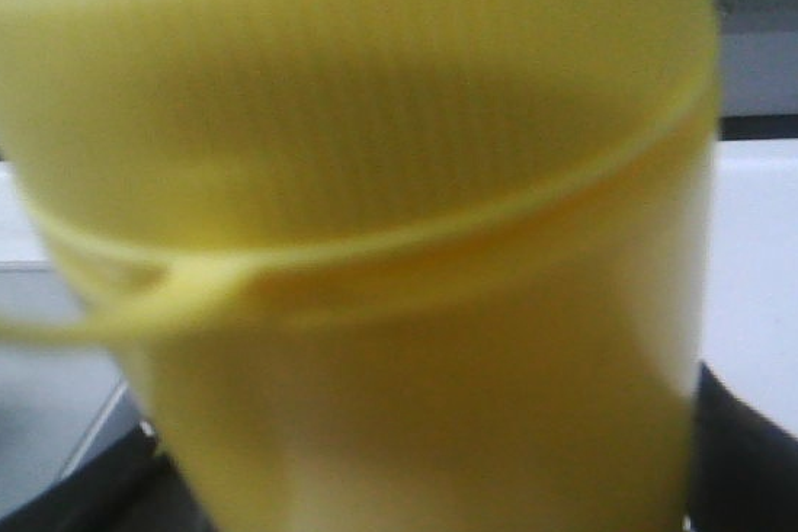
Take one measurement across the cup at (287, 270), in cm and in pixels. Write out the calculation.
Actual span ≈ 21.5 cm
Endpoints: (61, 270), (701, 270)
Span in pixels = 701 − 61 = 640 px
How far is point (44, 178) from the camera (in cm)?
17.1
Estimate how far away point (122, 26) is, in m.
0.13
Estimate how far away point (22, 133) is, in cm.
17.1
